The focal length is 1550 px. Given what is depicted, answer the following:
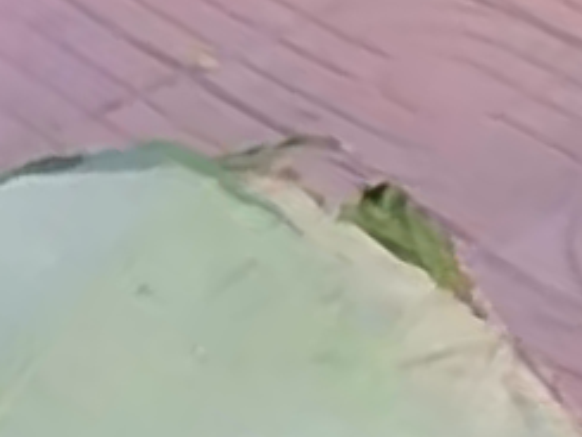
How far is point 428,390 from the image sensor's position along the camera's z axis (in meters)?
0.57

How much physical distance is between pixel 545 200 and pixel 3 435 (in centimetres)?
76.0

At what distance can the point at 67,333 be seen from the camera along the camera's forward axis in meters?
0.54

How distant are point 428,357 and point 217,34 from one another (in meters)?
0.80

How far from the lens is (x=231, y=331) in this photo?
55.4 centimetres

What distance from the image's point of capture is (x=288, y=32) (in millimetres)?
1360

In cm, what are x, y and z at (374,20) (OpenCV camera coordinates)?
(7.3, -17.6, 139.1)

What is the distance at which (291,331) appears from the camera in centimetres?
56.1

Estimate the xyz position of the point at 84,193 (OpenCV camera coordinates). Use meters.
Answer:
(-0.080, -0.009, 0.598)

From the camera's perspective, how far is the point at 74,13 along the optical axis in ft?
4.44

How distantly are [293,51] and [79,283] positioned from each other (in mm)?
799

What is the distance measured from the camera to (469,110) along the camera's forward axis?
1274 millimetres

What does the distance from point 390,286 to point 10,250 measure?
146 millimetres

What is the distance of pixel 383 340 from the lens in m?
0.58

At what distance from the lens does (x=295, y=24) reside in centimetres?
137.2

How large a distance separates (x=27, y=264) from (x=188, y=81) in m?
0.72

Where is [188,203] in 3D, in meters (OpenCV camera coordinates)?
(-0.038, -0.006, 0.582)
